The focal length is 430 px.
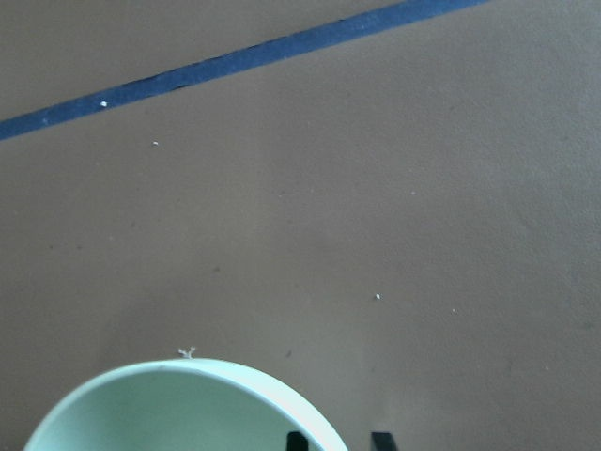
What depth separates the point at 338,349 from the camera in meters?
0.20

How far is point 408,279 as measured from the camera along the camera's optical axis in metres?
0.19

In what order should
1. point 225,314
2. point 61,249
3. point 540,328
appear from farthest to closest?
point 61,249, point 225,314, point 540,328

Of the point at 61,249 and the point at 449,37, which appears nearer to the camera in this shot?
the point at 449,37

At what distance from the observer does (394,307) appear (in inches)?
7.53

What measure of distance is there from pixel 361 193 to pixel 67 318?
16.8 centimetres

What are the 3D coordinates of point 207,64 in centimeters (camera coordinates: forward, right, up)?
(21.6, -4.7, 8.0)

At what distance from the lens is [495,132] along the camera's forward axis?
0.18 metres

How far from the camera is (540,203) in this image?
0.18m

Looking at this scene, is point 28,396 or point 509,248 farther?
point 28,396

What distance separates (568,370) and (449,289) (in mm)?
55

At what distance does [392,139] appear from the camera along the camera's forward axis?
0.19 metres

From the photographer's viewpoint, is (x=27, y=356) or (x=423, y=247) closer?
(x=423, y=247)

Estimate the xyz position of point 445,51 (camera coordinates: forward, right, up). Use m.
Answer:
(0.190, 0.063, 0.076)

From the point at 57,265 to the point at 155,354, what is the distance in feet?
0.24

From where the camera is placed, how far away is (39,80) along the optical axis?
0.24 metres

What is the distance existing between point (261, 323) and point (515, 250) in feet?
0.38

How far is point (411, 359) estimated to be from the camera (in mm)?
189

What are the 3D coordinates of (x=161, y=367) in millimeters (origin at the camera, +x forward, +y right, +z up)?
(188, -61, -62)

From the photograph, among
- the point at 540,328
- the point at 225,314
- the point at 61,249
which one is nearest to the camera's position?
the point at 540,328

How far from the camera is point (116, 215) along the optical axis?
22.6 cm

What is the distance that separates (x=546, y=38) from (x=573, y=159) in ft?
0.17
